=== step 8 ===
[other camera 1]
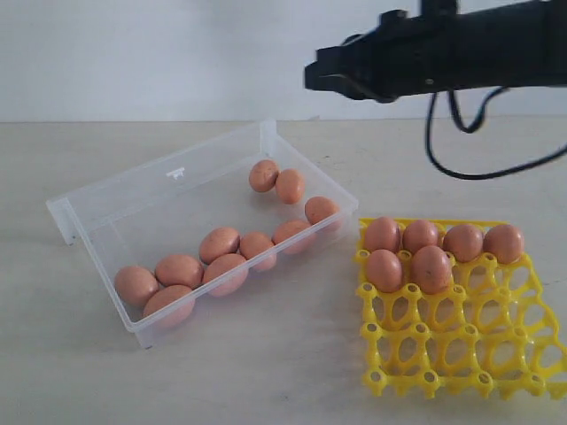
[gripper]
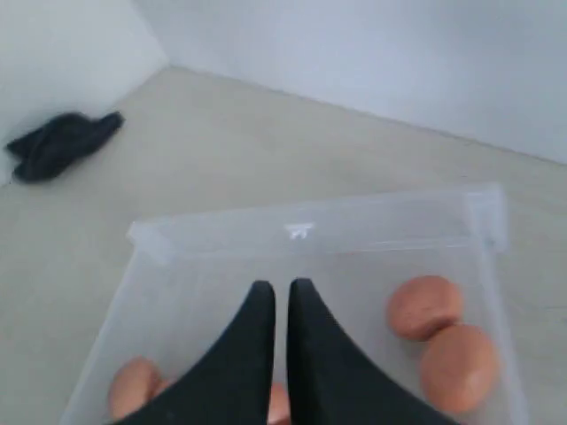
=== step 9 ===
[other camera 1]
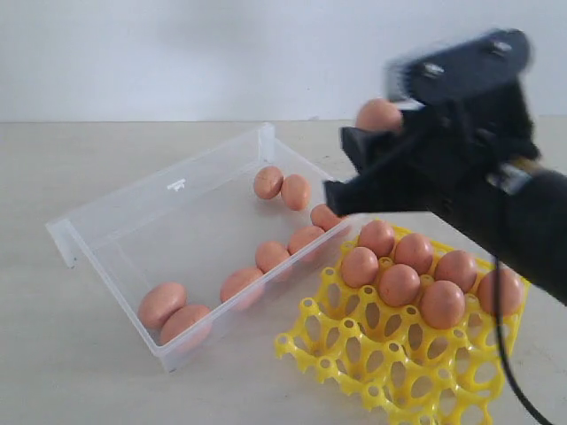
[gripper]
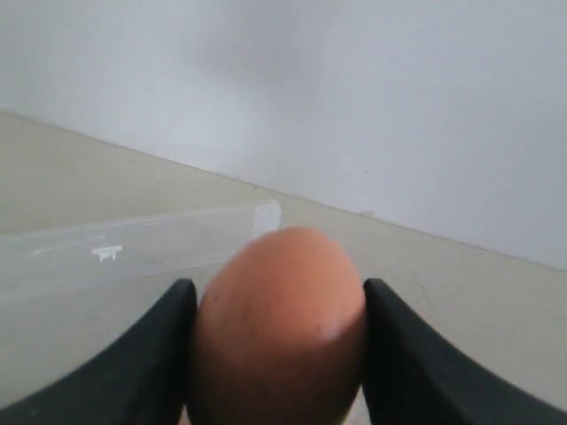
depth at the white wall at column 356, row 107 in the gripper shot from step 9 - 50.5 cm
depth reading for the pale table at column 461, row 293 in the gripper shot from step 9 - 46.9 cm
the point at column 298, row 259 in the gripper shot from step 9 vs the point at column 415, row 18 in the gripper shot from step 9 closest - The point at column 298, row 259 in the gripper shot from step 9
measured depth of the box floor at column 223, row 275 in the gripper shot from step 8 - 44.3 cm
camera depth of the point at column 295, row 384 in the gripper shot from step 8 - 8.7 cm
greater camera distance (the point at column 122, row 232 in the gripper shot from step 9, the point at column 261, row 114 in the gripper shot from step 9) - The point at column 261, row 114 in the gripper shot from step 9
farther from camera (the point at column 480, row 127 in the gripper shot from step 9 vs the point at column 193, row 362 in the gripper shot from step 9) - The point at column 480, row 127 in the gripper shot from step 9
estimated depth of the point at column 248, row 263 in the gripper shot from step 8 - 44.4 cm
